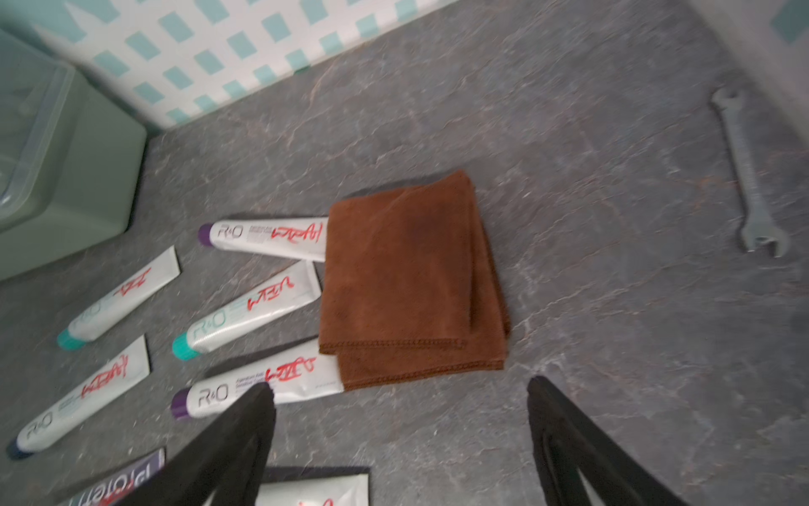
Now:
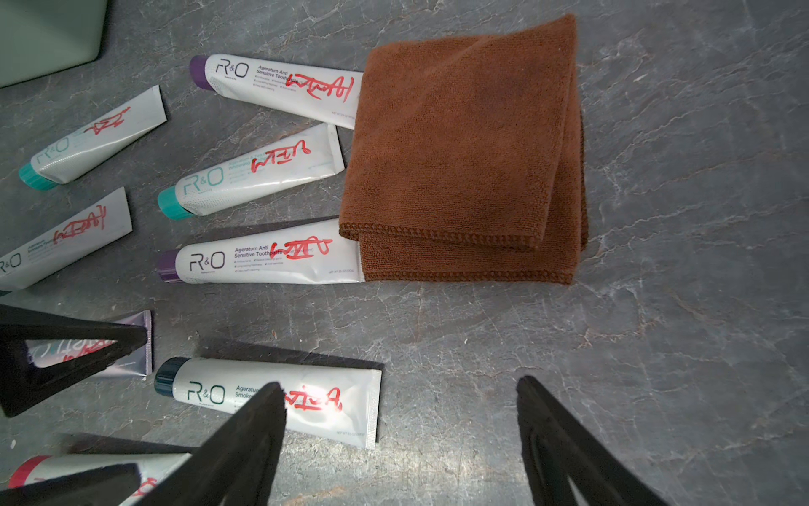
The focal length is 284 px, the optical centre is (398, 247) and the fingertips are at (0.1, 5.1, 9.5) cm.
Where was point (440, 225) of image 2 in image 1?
[395, 335]
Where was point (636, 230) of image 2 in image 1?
[550, 311]
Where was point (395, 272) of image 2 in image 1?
[366, 380]
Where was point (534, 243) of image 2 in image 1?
[463, 342]
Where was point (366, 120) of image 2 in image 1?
[332, 258]
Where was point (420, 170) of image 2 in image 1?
[375, 292]
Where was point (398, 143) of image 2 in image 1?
[357, 273]
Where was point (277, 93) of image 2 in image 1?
[265, 244]
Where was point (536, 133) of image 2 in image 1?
[452, 255]
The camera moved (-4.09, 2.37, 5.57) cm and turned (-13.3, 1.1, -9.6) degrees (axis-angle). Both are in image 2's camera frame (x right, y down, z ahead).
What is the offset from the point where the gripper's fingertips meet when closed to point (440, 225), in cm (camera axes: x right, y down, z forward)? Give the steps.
Same point in image 1: (395, 335)
Lens distortion: small
Corrected for the turn = (395, 335) rotated by (13.3, -1.1, 9.6) degrees = (381, 265)
Parallax in x = 381 - 440 = -59 px
Pixels from centre = 381 - 398 = -17 px
Depth = (focal length * move right - pixels from centre * move ahead) / parallax = (284 * (-4.09) - (-17) * 5.57) / (-59) = (-1161.56 - (-94.69)) / (-59) = -1066.87 / (-59) = 18.1 cm
Right of the camera = (x - centre x) * depth / focal length = (440 - 398) * 18.1 / 284 = 2.7 cm
Down from the camera = (y - centre y) * depth / focal length = (225 - 247) * 18.1 / 284 = -1.4 cm
From the fingertips = (right, down, depth) - fingertips = (2.7, -1.4, 18.1) - (0.1, 5.1, 9.5) = (2.6, -6.5, 8.6) cm
Between the fingers? no
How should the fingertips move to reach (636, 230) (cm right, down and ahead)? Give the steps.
Same point in image 1: (550, 311)
Lens distortion: small
Corrected for the turn = (550, 311) rotated by (13.3, -1.1, 9.6) degrees = (531, 267)
Parallax in x = 531 - 636 = -105 px
Pixels from centre = 531 - 398 = 133 px
Depth = (focal length * move right - pixels from centre * move ahead) / parallax = (284 * (-4.09) - 133 * 5.57) / (-105) = (-1161.56 - 740.81) / (-105) = -1902.37 / (-105) = 18.1 cm
Right of the camera ≈ 15.3 cm
Down from the camera ≈ -1.0 cm
From the fingertips = (right, down, depth) - fingertips = (15.3, -1.0, 18.1) - (0.1, 5.1, 9.5) = (15.2, -6.1, 8.6) cm
Between the fingers? no
